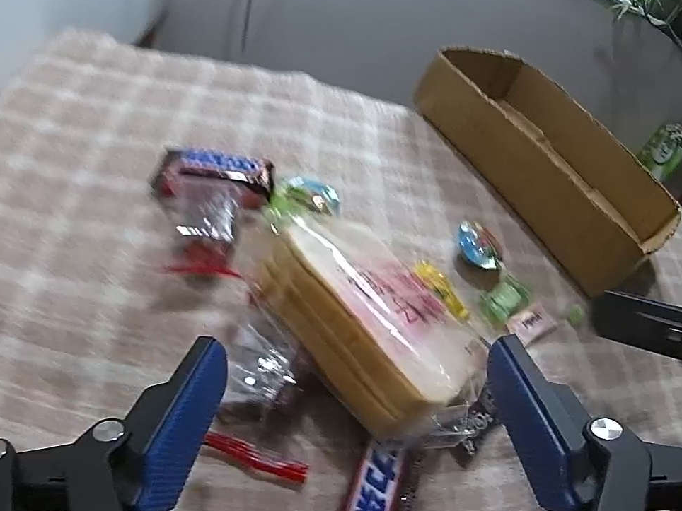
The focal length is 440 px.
Q1. Looking at the bagged bread, would the cardboard box at pixel (576, 186) have to come closer to the camera or go farther from it to end up there?
a) closer
b) farther
A1. a)

Q2. To bring the cardboard box at pixel (576, 186) to the bagged bread, should the robot move it toward the left or the right side of the image?
a) left
b) right
A2. a)

Q3. Is a finger opening of 13 cm wide enough for the bagged bread?
a) No
b) Yes
A3. b)

Q4. In the photo, compared with the bagged bread, is the cardboard box at pixel (576, 186) down or up?
a) down
b) up
A4. b)

